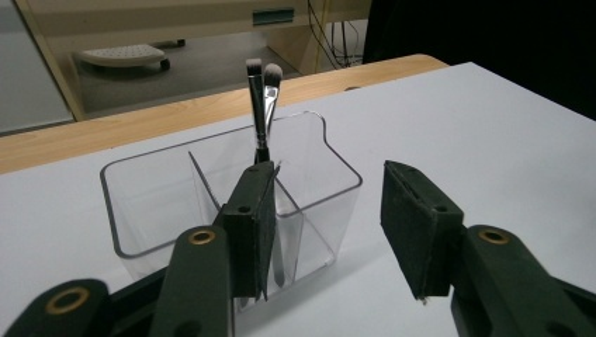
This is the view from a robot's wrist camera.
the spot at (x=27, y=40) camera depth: 100 centimeters.
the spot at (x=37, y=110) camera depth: 114 centimeters.
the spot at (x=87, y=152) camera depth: 33 centimeters.
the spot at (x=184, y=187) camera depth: 18 centimeters.
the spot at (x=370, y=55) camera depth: 150 centimeters.
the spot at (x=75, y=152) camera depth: 33 centimeters.
